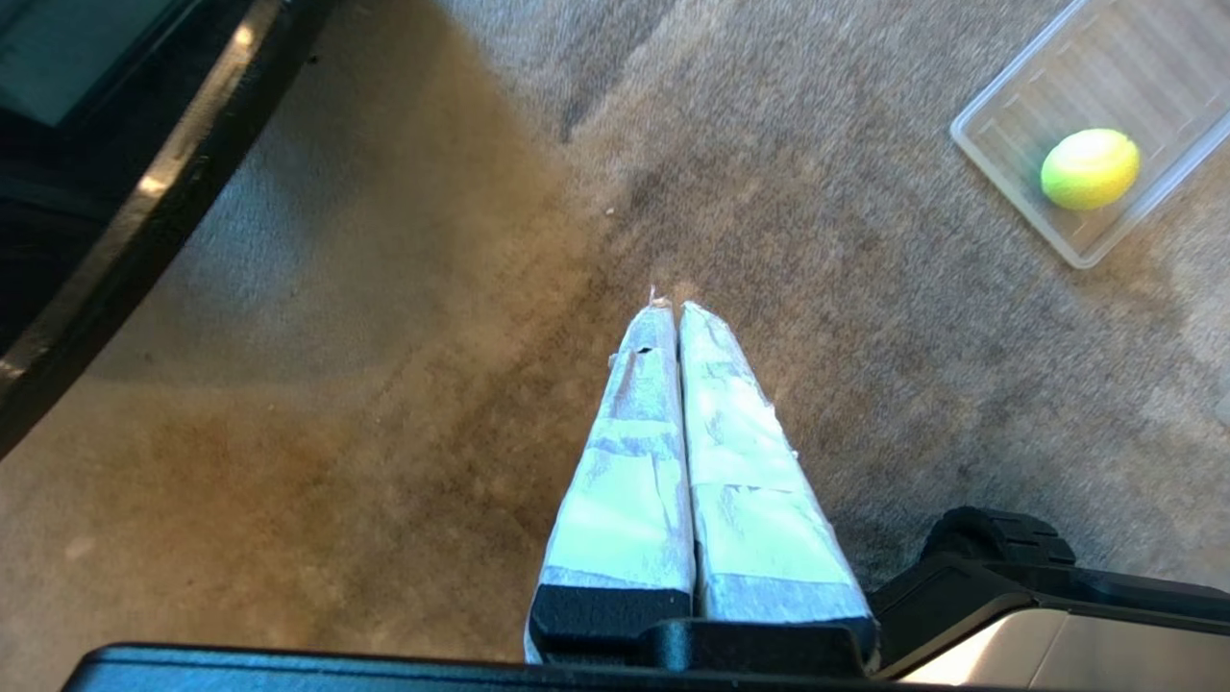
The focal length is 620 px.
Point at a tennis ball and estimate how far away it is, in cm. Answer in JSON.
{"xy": [1091, 166], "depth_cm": 50.3}
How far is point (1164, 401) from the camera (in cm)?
57.6
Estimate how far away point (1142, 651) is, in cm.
32.5
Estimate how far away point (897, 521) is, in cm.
57.7
